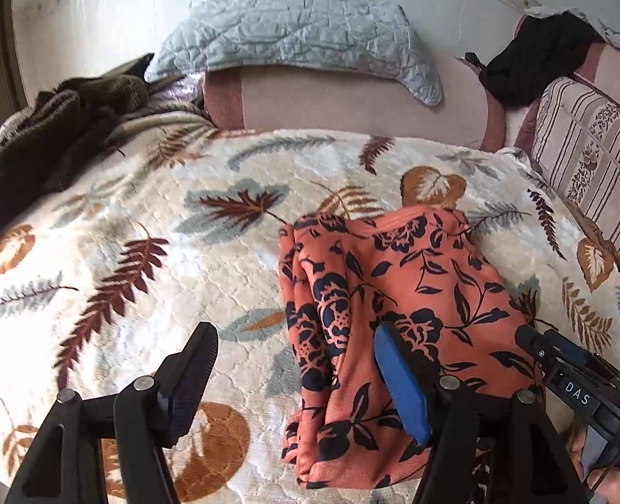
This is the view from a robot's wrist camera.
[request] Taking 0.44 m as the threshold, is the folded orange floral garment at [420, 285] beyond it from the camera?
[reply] Nope.
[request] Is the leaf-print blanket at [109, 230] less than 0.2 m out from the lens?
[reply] Nope.
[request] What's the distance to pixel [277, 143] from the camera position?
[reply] 0.513 m.
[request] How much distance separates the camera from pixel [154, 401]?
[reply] 0.064 m.
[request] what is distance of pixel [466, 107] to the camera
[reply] 0.580 m.
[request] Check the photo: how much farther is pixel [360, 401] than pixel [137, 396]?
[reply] 0.087 m.
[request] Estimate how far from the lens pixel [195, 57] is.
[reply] 0.441 m.
